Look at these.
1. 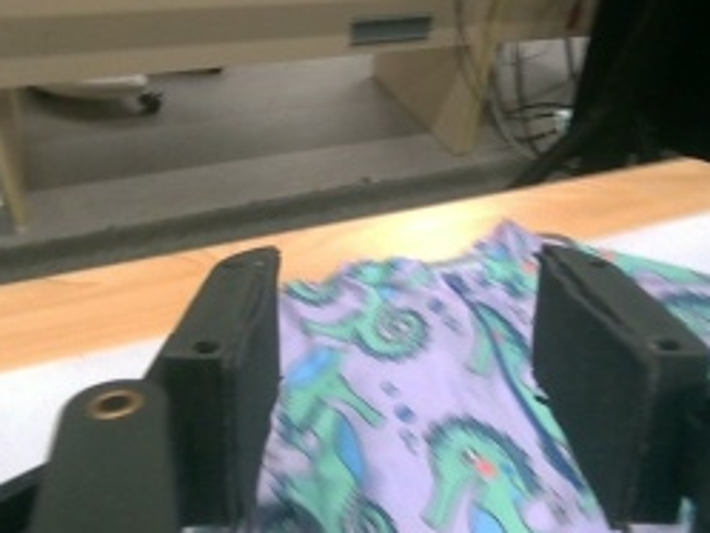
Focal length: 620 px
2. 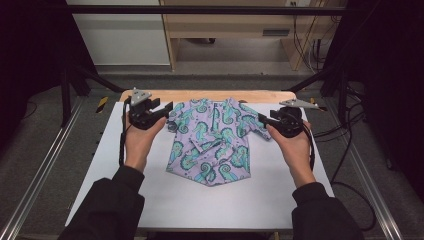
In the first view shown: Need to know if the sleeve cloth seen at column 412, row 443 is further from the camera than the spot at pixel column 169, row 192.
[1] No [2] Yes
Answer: 1
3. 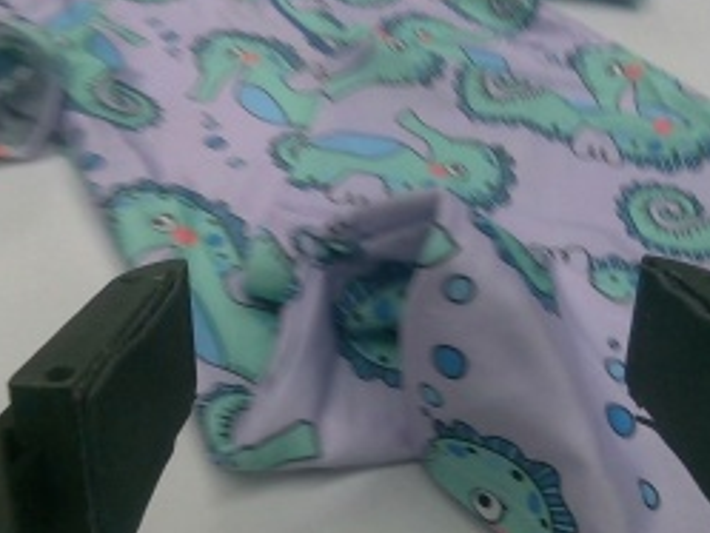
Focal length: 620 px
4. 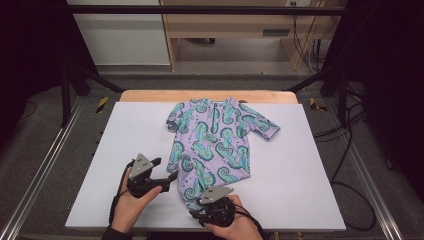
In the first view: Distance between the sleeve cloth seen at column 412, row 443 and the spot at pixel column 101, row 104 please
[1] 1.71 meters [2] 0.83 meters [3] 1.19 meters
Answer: 1
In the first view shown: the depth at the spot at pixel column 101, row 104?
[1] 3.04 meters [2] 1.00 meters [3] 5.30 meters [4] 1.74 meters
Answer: 4
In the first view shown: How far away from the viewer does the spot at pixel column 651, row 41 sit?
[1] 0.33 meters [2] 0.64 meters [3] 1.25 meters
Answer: 3
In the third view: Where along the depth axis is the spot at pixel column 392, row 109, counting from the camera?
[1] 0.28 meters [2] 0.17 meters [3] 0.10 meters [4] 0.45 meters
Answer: 1
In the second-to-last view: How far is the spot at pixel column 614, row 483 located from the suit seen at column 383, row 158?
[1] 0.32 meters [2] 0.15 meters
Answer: 2
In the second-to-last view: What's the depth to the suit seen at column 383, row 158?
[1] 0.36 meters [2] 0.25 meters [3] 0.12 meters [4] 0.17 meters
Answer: 2
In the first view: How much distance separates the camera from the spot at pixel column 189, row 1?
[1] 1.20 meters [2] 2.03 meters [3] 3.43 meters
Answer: 1
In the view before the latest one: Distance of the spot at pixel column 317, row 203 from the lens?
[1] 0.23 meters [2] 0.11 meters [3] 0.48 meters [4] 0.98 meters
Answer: 1
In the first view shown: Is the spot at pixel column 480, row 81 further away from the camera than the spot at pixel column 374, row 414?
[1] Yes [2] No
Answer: 1
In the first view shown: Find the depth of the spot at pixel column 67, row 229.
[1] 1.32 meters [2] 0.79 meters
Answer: 1
